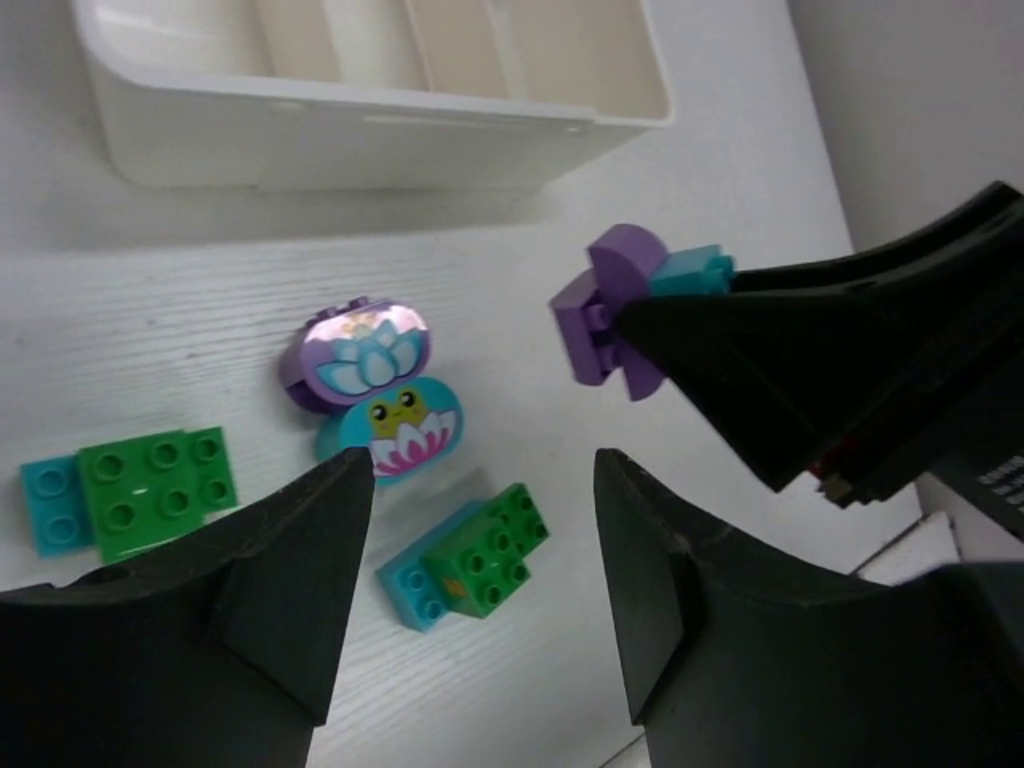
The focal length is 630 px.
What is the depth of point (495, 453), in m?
0.341
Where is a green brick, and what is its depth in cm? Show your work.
Position in the image: (477, 567)
Edges: (442, 590), (514, 545)
Size in pixels = sqrt((514 - 442)**2 + (590 - 545)**2) = 85 px
Actual size ~ 3.8 cm
Distance = focal length * actual size / size in pixels = 630 * 3.8 / 85 = 28.2 cm
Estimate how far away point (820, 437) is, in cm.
18.7
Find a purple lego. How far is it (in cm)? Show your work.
Position in the image: (360, 348)
Edges: (284, 383), (421, 318)
Size in pixels = sqrt((421 - 284)**2 + (383 - 318)**2) = 152 px
Actual size ~ 6.7 cm
Distance = focal length * actual size / size in pixels = 630 * 6.7 / 152 = 27.8 cm
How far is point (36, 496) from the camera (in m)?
0.200
